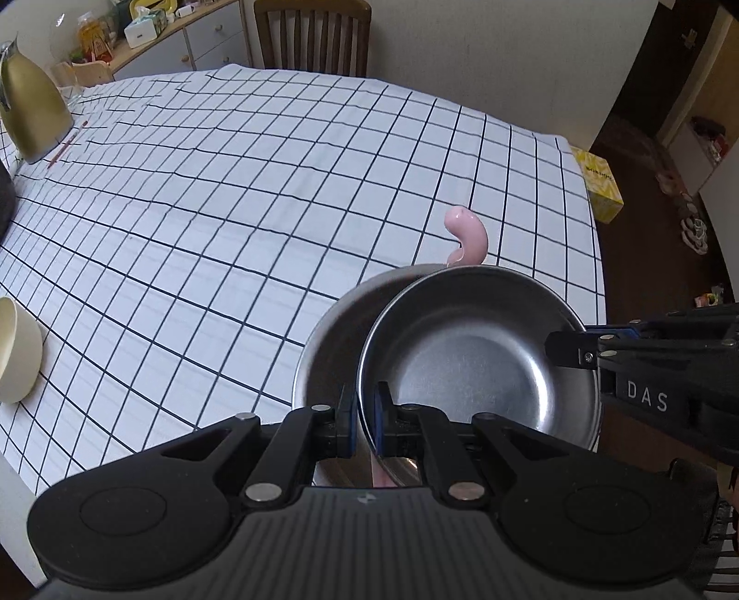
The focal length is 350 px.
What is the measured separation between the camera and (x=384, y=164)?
35.7cm

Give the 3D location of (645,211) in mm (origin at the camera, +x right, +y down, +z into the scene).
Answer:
(1520, -523, 1371)

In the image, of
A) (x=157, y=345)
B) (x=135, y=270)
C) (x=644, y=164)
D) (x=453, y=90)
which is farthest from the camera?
(x=644, y=164)

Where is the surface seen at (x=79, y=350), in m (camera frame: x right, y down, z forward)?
(-0.282, 0.042, 0.251)

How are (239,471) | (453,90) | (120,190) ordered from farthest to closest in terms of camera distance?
1. (453,90)
2. (120,190)
3. (239,471)

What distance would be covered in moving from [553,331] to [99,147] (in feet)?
2.107

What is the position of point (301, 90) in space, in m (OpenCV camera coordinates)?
(-0.096, -0.320, 0.432)

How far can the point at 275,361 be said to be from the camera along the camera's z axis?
0.845 ft

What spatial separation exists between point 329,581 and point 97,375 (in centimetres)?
31.7

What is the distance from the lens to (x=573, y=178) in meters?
0.368

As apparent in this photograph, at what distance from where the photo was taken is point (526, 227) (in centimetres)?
32.5

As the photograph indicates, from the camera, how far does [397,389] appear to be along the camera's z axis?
16.3 centimetres

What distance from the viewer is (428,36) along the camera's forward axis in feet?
2.610

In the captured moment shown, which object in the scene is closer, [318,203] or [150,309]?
[150,309]

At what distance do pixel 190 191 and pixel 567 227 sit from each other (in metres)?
0.424

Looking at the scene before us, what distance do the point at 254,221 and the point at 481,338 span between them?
0.243 meters

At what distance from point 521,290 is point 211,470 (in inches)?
6.09

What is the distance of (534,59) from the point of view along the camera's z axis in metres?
0.741

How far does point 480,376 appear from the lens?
0.171 m

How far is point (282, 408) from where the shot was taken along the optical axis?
0.794 feet

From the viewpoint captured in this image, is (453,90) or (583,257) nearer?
(583,257)

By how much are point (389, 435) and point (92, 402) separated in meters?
0.292
